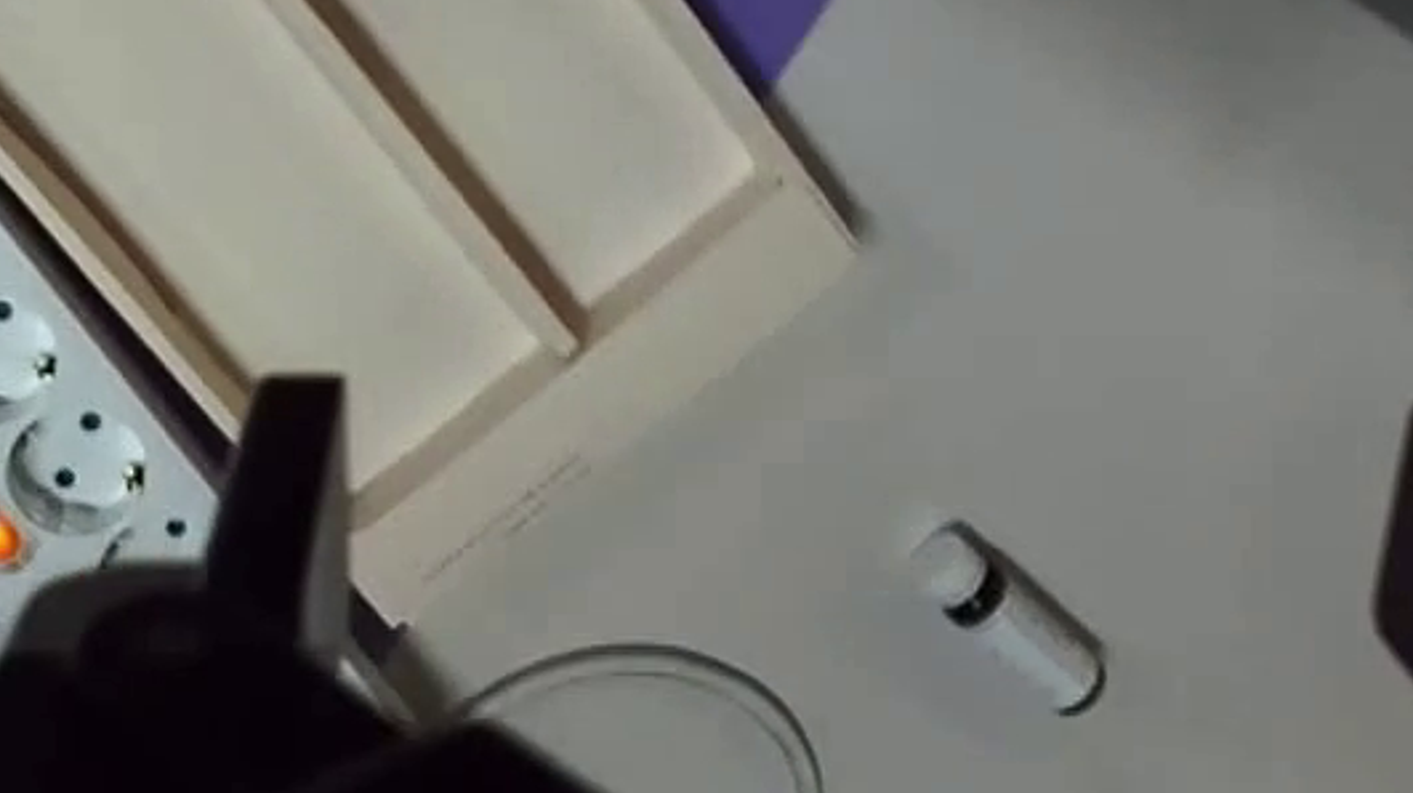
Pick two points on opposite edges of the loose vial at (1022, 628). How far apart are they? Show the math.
Physical size ≈ 8.8 cm
Edge pixels: (922, 534), (1097, 698)
Size in pixels = √((1097 - 922)² + (698 - 534)²) = 240 px
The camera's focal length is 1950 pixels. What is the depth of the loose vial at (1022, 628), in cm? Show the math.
Distance = focal length · physical size / size in pixels = 1950 · 8.8 / 240 = 71.5 cm
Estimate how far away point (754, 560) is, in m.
0.661
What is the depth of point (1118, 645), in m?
0.701
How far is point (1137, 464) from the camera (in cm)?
68.3
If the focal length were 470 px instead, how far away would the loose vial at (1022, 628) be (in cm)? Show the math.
Distance = focal length · physical size / size in pixels = 470 · 8.8 / 240 = 17.2 cm
